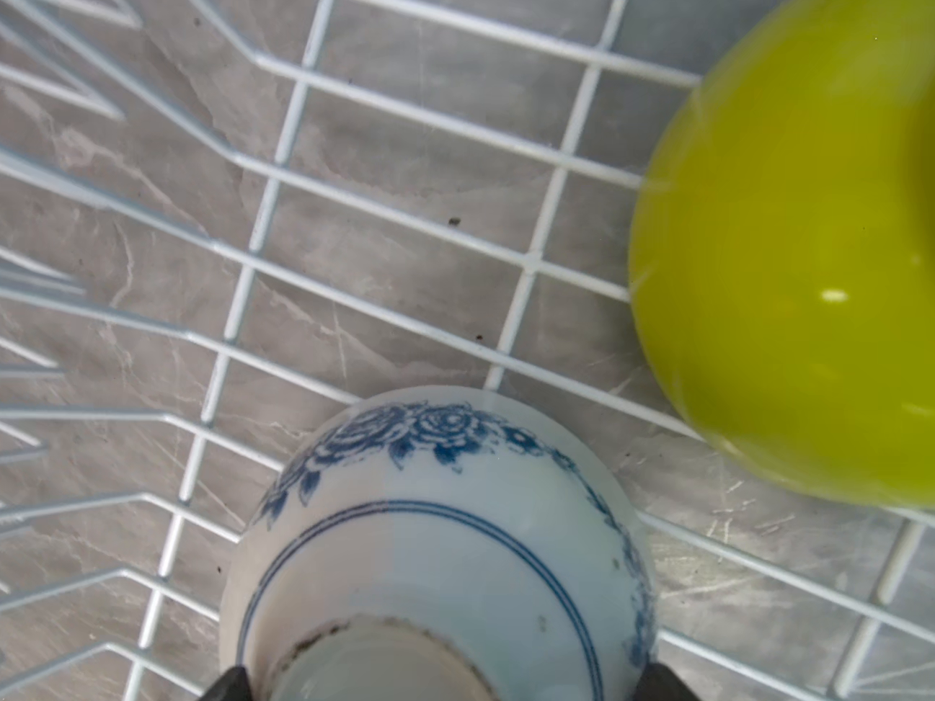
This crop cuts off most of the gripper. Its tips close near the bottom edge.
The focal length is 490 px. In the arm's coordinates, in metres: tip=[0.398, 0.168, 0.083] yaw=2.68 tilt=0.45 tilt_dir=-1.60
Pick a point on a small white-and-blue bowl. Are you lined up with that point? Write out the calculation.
Small white-and-blue bowl: at (428, 533)
Where the gripper would land: (440, 691)
Offset right in the image ≈ 0.001 m
Offset up in the image ≈ 0.033 m
Image right, in the arm's axes = (cos(yaw), sin(yaw)) = (cos(2.68), sin(2.68)) = (-0.895, 0.445)
Image up, in the arm's axes = (-sin(yaw), cos(yaw)) = (-0.445, -0.895)
Move = offset right * image right + offset up * image up = 0.001 * (-0.895, 0.445) + 0.033 * (-0.445, -0.895) = (-0.016, -0.029) m
Goal = tip + move = (0.398, 0.168) + (-0.016, -0.029) = (0.382, 0.139) m
Distance to move = sqrt((-0.016)^2 + (-0.029)^2) = 0.033 m
Lined up (within 0.02 m)? 0.033 >= 0.02, so no
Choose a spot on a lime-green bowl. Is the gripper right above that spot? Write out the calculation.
Lime-green bowl: at (857, 281)
Where the gripper would land: (440, 691)
Offset right in the image ≈ 0.066 m
Offset up in the image ≈ 0.071 m
Image right, in the arm's axes = (cos(yaw), sin(yaw)) = (cos(2.68), sin(2.68)) = (-0.895, 0.445)
Image up, in the arm's axes = (-sin(yaw), cos(yaw)) = (-0.445, -0.895)
Move = offset right * image right + offset up * image up = 0.066 * (-0.895, 0.445) + 0.071 * (-0.445, -0.895) = (-0.091, -0.034) m
Goal = tip + move = (0.398, 0.168) + (-0.091, -0.034) = (0.307, 0.134) m
Distance to move = sqrt((-0.091)^2 + (-0.034)^2) = 0.097 m
Lined up (within 0.02 m)? 0.097 >= 0.02, so no
